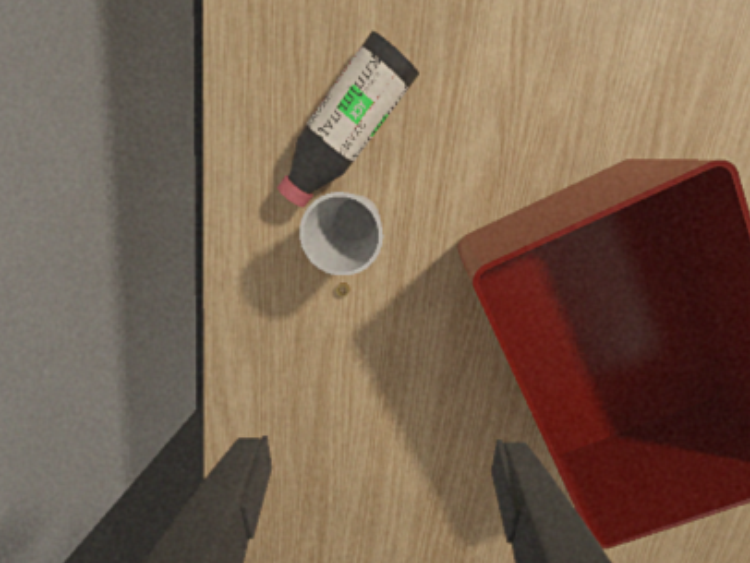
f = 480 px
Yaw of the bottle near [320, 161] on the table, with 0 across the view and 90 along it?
52 deg

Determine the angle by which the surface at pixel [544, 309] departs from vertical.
90 deg

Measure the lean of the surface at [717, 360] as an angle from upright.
0 deg

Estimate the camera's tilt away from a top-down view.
15 deg

